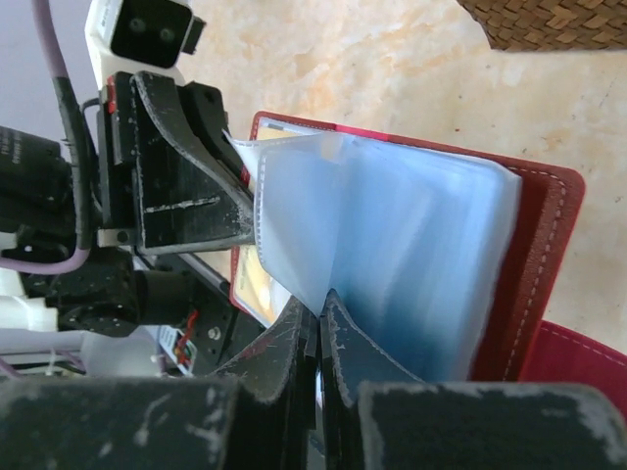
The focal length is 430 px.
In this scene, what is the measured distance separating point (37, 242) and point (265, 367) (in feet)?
0.969

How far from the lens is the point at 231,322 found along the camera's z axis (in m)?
0.445

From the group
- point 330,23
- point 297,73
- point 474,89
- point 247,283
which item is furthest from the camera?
point 297,73

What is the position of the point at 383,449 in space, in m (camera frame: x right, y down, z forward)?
(0.005, 0.016, 0.031)

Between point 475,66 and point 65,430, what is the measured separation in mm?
319

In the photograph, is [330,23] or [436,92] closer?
[436,92]

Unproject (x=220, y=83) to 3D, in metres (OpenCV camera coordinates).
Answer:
(-0.117, -0.191, 0.541)

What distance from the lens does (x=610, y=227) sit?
0.221 meters

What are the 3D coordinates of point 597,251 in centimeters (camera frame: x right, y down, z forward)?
(15.5, 0.9, 22.4)

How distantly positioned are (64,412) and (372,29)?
0.390 meters

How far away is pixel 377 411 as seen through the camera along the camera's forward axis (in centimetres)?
3.2

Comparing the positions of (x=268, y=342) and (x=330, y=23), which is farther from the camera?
(x=330, y=23)

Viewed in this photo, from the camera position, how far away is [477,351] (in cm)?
11.5

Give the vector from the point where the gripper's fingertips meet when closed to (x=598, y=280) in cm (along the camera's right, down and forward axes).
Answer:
(15.3, 0.3, 7.3)

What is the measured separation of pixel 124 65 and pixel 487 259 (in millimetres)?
236

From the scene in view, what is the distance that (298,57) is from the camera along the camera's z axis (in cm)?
43.3

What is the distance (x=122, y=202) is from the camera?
234 mm

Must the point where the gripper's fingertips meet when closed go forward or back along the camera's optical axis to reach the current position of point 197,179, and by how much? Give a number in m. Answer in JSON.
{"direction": "forward", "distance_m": 0.069}

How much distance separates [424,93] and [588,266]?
169 millimetres

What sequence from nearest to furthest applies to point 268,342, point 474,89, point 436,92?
1. point 268,342
2. point 474,89
3. point 436,92

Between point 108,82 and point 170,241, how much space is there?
3.75 inches

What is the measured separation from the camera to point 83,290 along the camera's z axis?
38.3 cm

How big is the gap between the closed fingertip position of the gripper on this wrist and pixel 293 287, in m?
0.018

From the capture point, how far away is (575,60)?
244 millimetres

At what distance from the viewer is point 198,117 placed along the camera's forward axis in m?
0.247

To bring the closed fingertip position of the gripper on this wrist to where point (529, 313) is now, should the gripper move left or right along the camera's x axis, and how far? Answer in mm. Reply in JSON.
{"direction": "right", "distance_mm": 55}

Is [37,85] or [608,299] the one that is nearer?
[608,299]
